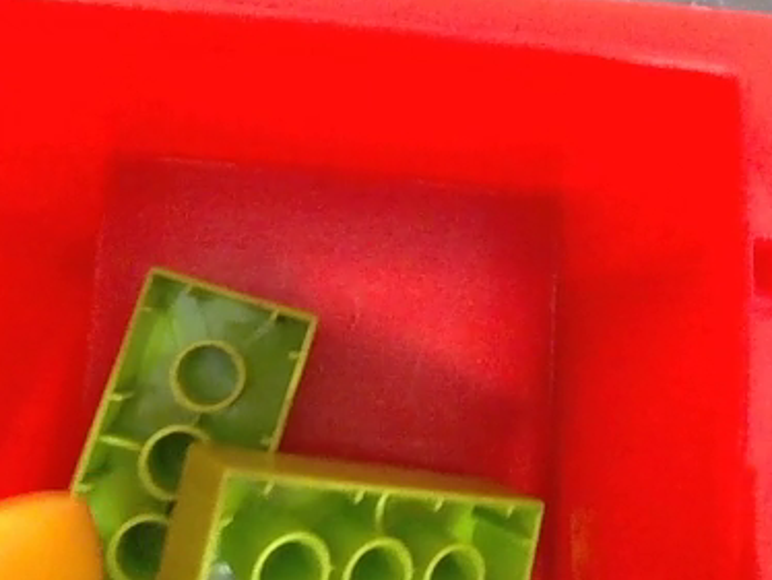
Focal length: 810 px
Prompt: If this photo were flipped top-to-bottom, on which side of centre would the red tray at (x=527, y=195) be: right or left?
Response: Right

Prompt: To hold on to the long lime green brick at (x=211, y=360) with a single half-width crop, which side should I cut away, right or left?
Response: Right

